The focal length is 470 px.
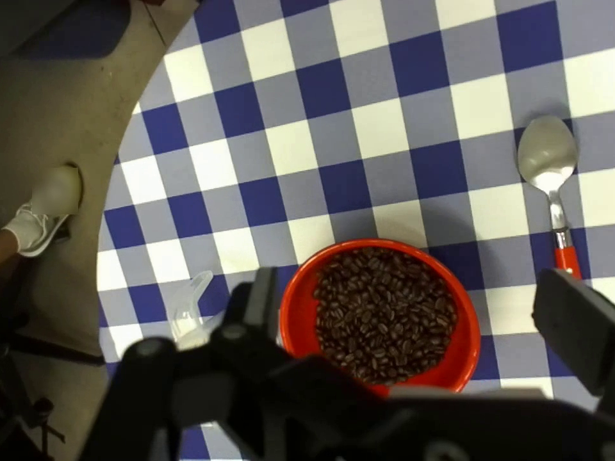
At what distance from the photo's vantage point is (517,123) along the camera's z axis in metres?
0.370

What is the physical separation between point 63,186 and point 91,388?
0.758m

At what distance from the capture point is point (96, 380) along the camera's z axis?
5.530ft

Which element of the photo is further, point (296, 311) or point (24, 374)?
point (24, 374)

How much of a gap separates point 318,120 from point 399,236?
12.7 cm

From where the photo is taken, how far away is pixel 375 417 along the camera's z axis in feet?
0.268

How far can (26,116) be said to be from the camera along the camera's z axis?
1.490 m

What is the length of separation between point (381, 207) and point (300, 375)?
1.116ft

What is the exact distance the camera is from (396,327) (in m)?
0.427

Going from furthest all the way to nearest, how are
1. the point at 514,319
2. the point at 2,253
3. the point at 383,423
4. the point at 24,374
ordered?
the point at 24,374
the point at 2,253
the point at 514,319
the point at 383,423

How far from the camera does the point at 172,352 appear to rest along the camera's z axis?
105 mm

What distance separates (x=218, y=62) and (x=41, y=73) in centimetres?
127.0

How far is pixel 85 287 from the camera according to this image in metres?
1.592

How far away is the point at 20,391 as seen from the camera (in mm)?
1580

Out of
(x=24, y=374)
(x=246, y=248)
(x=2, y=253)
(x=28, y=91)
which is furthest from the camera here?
(x=24, y=374)

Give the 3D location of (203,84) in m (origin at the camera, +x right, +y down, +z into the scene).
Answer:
(-0.098, -0.138, 0.443)

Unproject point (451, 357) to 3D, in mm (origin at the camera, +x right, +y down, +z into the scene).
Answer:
(124, 109, 402)

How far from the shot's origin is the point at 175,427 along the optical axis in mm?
97

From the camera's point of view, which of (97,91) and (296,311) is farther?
(97,91)

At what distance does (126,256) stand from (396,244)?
0.313 meters

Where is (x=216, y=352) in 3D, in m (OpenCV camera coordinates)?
(-0.021, 0.029, 0.110)

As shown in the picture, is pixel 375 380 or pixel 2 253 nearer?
pixel 375 380

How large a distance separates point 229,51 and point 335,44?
0.100 meters
